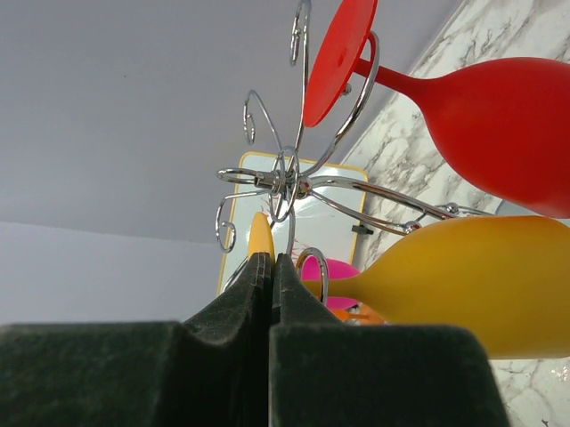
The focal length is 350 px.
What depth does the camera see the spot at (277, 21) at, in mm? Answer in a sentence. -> From where the picture was taken, the spot at (277, 21) is about 564 millimeters away.
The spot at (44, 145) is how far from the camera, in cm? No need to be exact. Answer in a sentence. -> The spot at (44, 145) is at a depth of 71 centimeters.
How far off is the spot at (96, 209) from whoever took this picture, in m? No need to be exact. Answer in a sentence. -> The spot at (96, 209) has a depth from the camera of 0.91 meters.
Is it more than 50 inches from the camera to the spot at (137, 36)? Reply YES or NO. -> NO
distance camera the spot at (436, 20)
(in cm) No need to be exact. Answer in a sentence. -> Along the camera's viewing axis, the spot at (436, 20) is 60 centimeters out.
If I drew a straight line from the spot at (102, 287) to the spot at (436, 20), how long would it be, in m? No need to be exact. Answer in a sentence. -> The segment joining the spot at (102, 287) and the spot at (436, 20) has a length of 0.99 meters.
